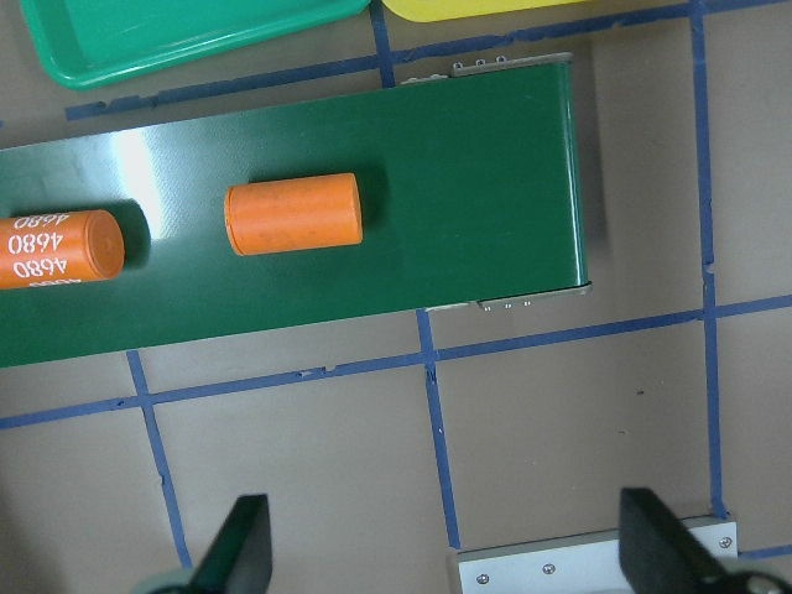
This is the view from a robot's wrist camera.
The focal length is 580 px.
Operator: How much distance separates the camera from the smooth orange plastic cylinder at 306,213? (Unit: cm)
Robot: Maybe 35.7 centimetres.
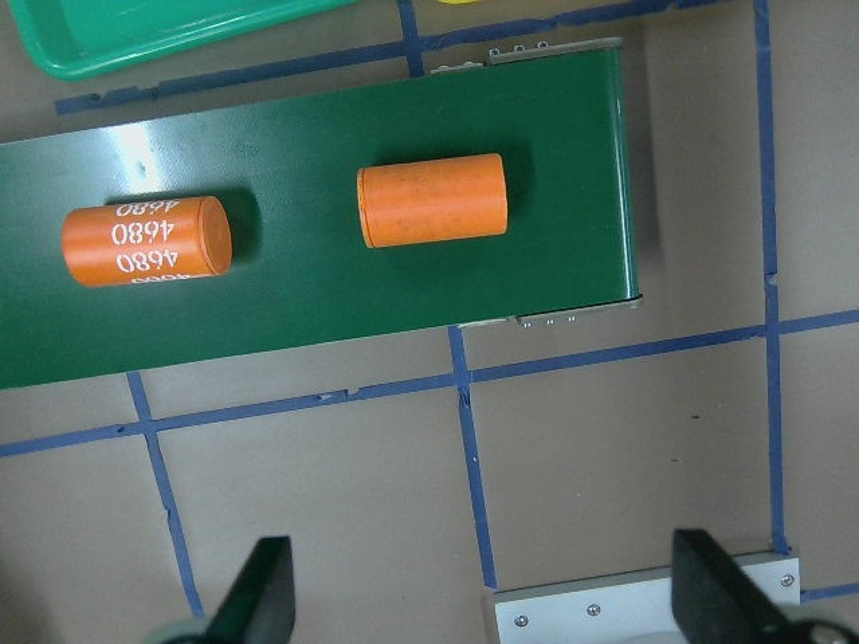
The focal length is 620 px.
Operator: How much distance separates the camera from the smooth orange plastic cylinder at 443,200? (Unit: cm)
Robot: Maybe 34.6 centimetres.
